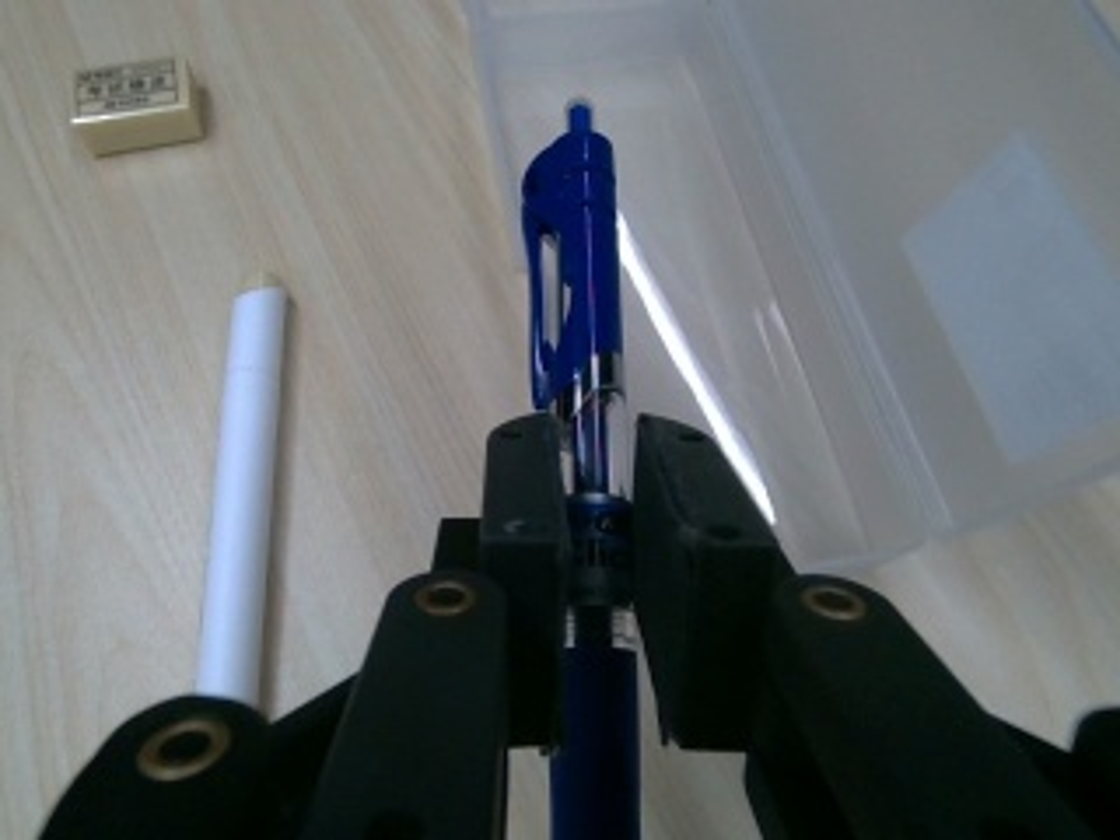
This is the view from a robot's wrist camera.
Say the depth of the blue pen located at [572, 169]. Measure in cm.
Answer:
10.7
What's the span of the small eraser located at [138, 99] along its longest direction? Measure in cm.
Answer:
3.5
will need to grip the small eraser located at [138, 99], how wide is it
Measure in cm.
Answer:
2.3
